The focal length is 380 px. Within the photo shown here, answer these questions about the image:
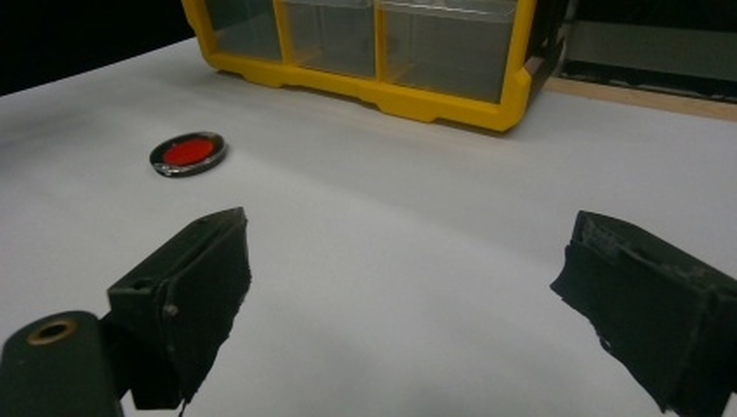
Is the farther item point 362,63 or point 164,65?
point 164,65

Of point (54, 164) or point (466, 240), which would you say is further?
point (54, 164)

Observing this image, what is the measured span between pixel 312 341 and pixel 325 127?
0.220 metres

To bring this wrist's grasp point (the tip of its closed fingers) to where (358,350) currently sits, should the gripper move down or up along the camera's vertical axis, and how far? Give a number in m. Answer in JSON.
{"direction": "down", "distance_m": 0.061}

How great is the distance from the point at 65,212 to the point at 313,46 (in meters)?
0.262

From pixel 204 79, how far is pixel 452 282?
416 mm

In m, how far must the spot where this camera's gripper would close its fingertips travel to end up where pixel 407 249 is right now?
0.117

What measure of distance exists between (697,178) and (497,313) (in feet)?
0.640

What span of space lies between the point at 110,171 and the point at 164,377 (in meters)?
0.314

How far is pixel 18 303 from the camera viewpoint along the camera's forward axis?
0.211 meters

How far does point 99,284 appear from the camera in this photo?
0.219 m

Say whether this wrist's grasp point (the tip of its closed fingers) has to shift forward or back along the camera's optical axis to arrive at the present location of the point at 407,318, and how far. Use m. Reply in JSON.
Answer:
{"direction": "forward", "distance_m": 0.078}

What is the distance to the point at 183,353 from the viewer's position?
2.61 inches

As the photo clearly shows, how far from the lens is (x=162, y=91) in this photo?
44.7cm

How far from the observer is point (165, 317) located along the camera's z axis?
0.203 feet

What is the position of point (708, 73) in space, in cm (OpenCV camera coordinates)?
(108.3, -42.7, 119.5)

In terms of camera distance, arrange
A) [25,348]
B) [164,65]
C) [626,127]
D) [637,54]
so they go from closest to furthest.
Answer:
[25,348]
[626,127]
[164,65]
[637,54]

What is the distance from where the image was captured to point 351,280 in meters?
0.211

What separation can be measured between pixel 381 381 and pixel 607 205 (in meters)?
0.188

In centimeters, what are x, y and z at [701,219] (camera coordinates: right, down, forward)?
(20.5, 0.7, 23.0)

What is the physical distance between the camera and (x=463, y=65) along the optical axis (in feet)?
1.024

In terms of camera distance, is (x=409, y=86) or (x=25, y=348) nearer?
(x=25, y=348)

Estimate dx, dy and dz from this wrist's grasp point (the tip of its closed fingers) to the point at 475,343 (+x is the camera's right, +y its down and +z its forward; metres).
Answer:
(0.042, 0.057, 0.066)

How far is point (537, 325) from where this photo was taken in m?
0.183

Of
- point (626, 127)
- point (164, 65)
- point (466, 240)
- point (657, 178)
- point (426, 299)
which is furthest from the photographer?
point (164, 65)

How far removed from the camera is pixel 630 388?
0.158m

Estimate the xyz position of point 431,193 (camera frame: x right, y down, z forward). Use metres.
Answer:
(0.045, -0.010, 0.267)
